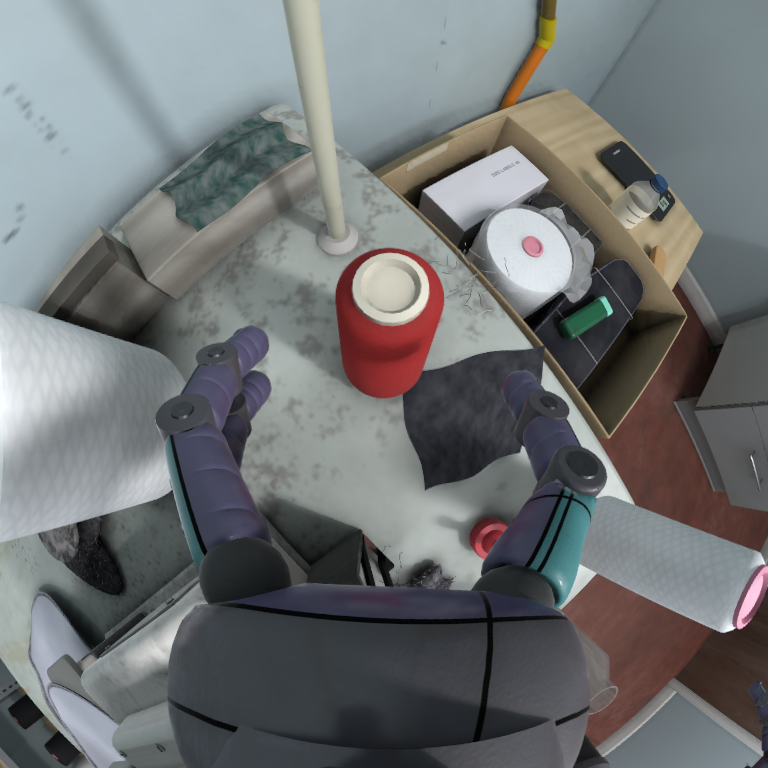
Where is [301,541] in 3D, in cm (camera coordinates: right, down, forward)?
(-6.8, 13.0, 25.2)

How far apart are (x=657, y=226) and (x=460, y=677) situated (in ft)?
3.092

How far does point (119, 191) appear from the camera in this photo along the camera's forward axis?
0.257 meters

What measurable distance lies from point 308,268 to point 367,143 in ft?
1.352

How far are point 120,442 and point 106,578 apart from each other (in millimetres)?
247

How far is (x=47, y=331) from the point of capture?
0.100 meters

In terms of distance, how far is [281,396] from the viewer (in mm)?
263

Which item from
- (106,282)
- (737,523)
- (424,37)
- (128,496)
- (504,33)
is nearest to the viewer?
(128,496)

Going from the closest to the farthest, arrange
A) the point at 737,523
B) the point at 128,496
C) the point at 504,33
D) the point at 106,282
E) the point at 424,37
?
the point at 128,496 → the point at 106,282 → the point at 424,37 → the point at 504,33 → the point at 737,523

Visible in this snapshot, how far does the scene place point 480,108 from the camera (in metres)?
0.594

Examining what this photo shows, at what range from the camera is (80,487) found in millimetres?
110

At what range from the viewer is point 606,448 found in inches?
40.85

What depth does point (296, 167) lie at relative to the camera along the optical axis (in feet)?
0.780

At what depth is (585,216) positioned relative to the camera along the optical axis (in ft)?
1.439

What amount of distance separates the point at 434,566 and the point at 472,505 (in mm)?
60

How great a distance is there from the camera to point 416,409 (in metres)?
0.265

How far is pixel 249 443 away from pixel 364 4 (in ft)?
1.714

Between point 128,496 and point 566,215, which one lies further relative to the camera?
point 566,215

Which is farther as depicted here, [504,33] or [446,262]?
[504,33]

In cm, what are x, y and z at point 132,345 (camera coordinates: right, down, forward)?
(-17.3, -2.7, 18.6)

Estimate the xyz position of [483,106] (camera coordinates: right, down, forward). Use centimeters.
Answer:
(23.9, -66.6, 59.2)

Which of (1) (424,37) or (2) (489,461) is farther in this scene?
(1) (424,37)

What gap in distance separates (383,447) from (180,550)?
0.703ft
